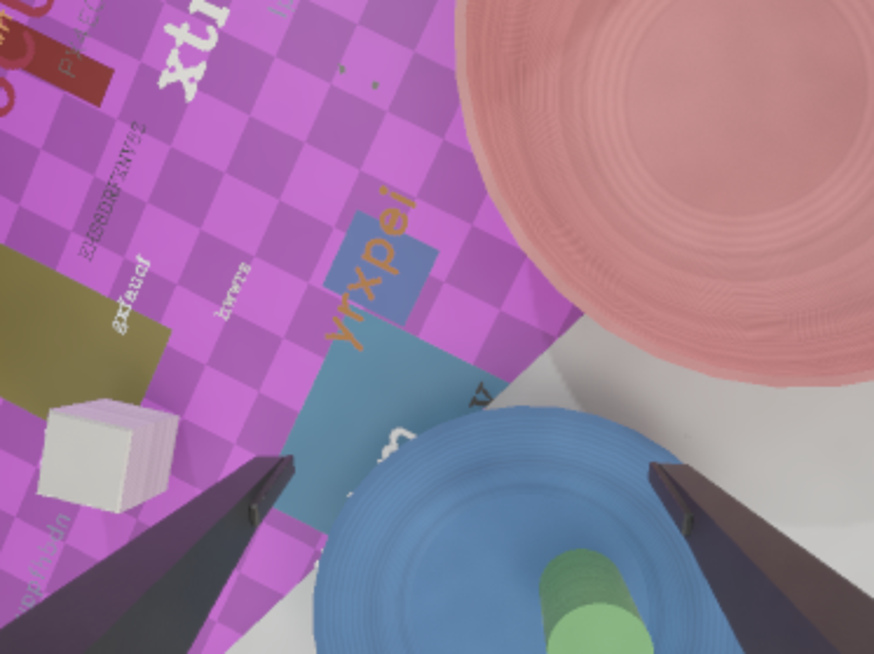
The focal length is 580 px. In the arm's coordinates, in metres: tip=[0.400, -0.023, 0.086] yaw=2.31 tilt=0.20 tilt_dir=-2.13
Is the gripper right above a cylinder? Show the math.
Cylinder: at (593, 629)
Spot straight below the gripper: (486, 400)
Offset right in the picture ≈ 0.034 m
Offset up in the picture ≈ -0.061 m
Picture right, in the arm's axes = (cos(yaw), sin(yaw)) = (cos(2.31), sin(2.31)) = (-0.674, 0.739)
Picture up, in the arm's axes = (-sin(yaw), cos(yaw)) = (-0.739, -0.674)
Move = offset right * picture right + offset up * picture up = 0.034 * (-0.674, 0.739) + (-0.061) * (-0.739, -0.674) = (0.022, 0.066) m
New position = tip + move = (0.400, -0.023) + (0.022, 0.066) = (0.422, 0.043) m
Length of the move = sqrt(0.022^2 + 0.066^2) = 0.070 m
Lined up (within 0.02 m)? 0.070 >= 0.02, so no
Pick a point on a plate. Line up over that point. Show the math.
Plate: at (472, 624)
Spot straight below the gripper: (486, 400)
Offset right in the picture ≈ -0.003 m
Offset up in the picture ≈ -0.084 m
Picture right, in the arm's axes = (cos(yaw), sin(yaw)) = (cos(2.31), sin(2.31)) = (-0.674, 0.739)
Picture up, in the arm's axes = (-sin(yaw), cos(yaw)) = (-0.739, -0.674)
Move = offset right * picture right + offset up * picture up = -0.003 * (-0.674, 0.739) + (-0.084) * (-0.739, -0.674) = (0.064, 0.054) m
New position = tip + move = (0.400, -0.023) + (0.064, 0.054) = (0.464, 0.031) m
Length of the move = sqrt(0.064^2 + 0.054^2) = 0.084 m
Lined up before the move (within 0.02 m)? 0.084 >= 0.02, so no
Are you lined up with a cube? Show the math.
Cube: at (106, 453)
Spot straight below the gripper: (486, 400)
Offset right in the picture ≈ -0.126 m
Offset up in the picture ≈ -0.018 m
Picture right, in the arm's axes = (cos(yaw), sin(yaw)) = (cos(2.31), sin(2.31)) = (-0.674, 0.739)
Picture up, in the arm's axes = (-sin(yaw), cos(yaw)) = (-0.739, -0.674)
Move = offset right * picture right + offset up * picture up = -0.126 * (-0.674, 0.739) + (-0.018) * (-0.739, -0.674) = (0.098, -0.081) m
New position = tip + move = (0.400, -0.023) + (0.098, -0.081) = (0.498, -0.104) m
Length of the move = sqrt(0.098^2 + (-0.081)^2) = 0.127 m
Lined up (within 0.02 m)? 0.127 >= 0.02, so no
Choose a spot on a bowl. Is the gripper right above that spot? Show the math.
Bowl: at (804, 33)
Spot straight below the gripper: (486, 400)
Offset right in the picture ≈ 0.102 m
Offset up in the picture ≈ 0.126 m
Picture right, in the arm's axes = (cos(yaw), sin(yaw)) = (cos(2.31), sin(2.31)) = (-0.674, 0.739)
Picture up, in the arm's axes = (-sin(yaw), cos(yaw)) = (-0.739, -0.674)
Move = offset right * picture right + offset up * picture up = 0.102 * (-0.674, 0.739) + 0.126 * (-0.739, -0.674) = (-0.162, -0.010) m
New position = tip + move = (0.400, -0.023) + (-0.162, -0.010) = (0.238, -0.033) m
Length of the move = sqrt((-0.162)^2 + (-0.010)^2) = 0.162 m
Lined up (within 0.02 m)? 0.162 >= 0.02, so no
